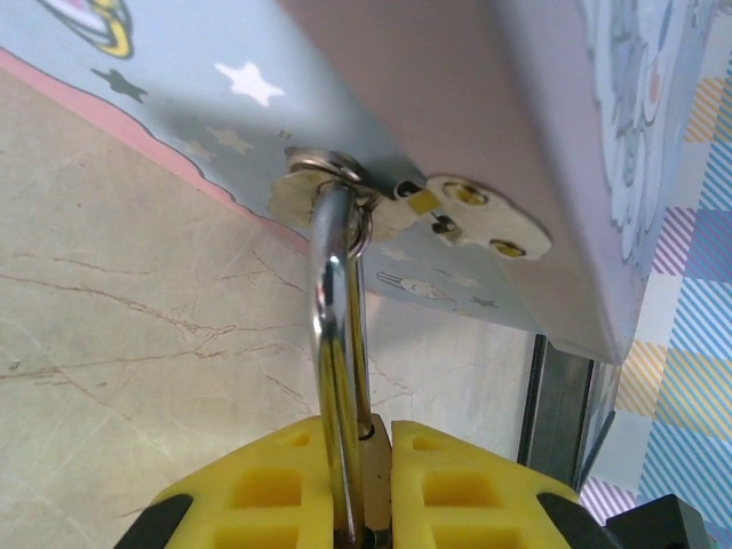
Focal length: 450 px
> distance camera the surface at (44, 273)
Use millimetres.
73 mm.
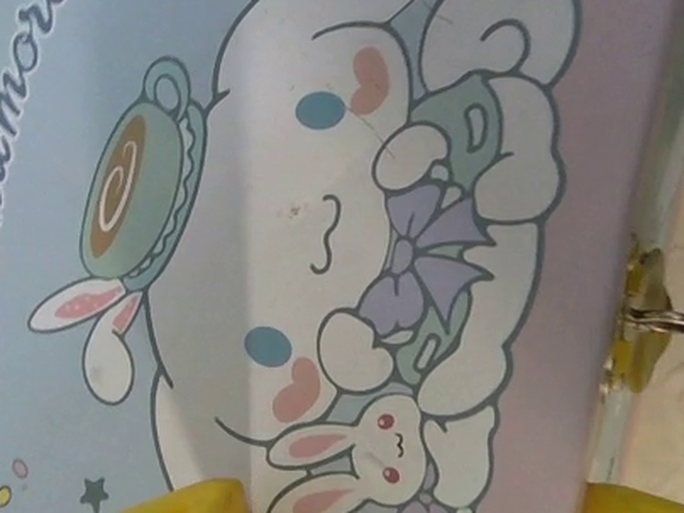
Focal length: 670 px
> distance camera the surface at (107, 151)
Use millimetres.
110 mm.
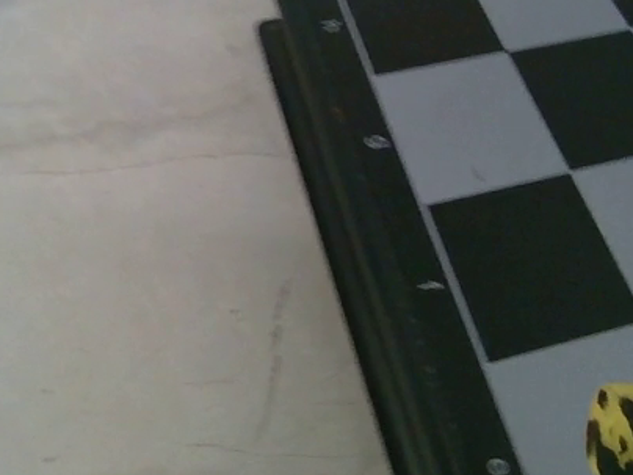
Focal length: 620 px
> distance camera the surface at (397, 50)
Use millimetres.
172 mm.
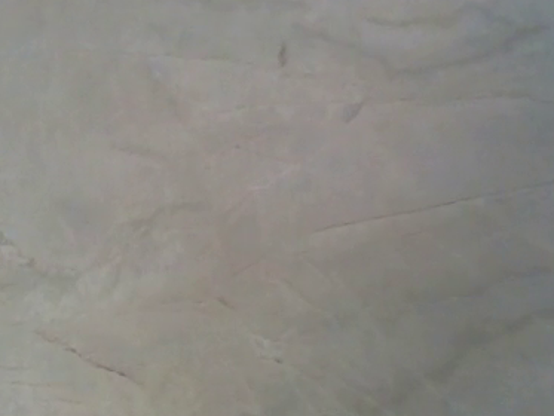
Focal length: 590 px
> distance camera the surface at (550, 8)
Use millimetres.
237 mm.
